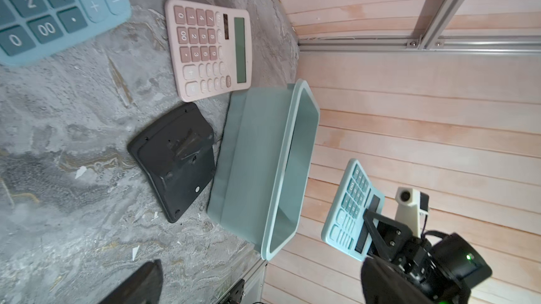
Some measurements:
Tallying items from right to left across the image, does the pink calculator seen at column 209, row 31 get tallied before the blue calculator seen at column 358, row 197?
No.

Counting pixel columns from the left edge, does the blue calculator seen at column 358, row 197 come after the middle column?
Yes.

